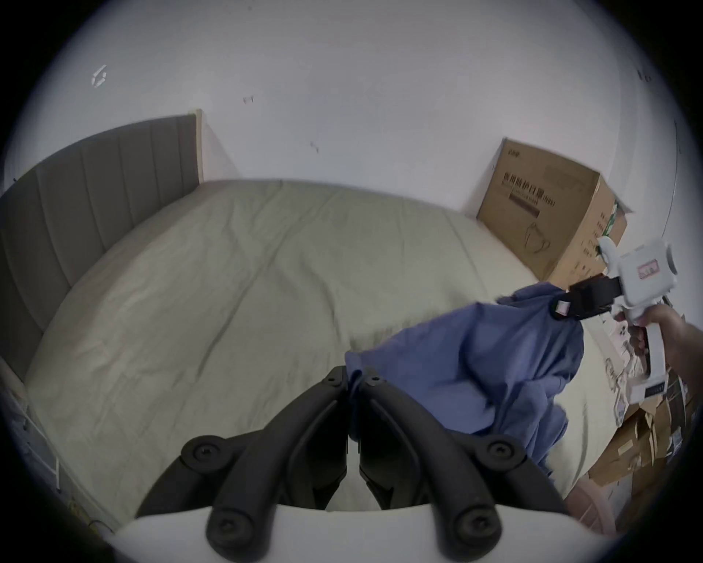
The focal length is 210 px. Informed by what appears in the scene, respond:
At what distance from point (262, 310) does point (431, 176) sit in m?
0.988

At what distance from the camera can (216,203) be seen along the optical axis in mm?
585

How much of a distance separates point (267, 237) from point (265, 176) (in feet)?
2.033

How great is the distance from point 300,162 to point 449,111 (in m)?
0.748

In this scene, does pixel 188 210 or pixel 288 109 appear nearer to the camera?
pixel 188 210

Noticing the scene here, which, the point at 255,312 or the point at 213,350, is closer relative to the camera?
the point at 213,350

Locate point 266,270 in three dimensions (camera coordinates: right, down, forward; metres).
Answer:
(-0.158, -0.023, 0.366)

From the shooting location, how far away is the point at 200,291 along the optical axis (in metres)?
0.295

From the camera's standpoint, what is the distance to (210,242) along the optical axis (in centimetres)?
40.6

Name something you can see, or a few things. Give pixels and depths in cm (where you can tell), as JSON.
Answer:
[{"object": "pale green bed sheet", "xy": [247, 284], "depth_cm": 32.8}, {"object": "blue short-sleeved shirt", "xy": [476, 350]}, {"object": "grey padded headboard", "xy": [95, 198]}]

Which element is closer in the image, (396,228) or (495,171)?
(396,228)

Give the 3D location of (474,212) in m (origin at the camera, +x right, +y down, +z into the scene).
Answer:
(0.708, -0.402, 1.025)

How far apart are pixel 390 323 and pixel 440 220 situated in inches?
24.93

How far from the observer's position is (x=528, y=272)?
2.048 feet

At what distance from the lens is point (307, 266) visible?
39.4 centimetres

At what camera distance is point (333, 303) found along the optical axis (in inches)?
13.07

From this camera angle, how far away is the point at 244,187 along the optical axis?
28.92 inches

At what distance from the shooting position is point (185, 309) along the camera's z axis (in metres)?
0.262
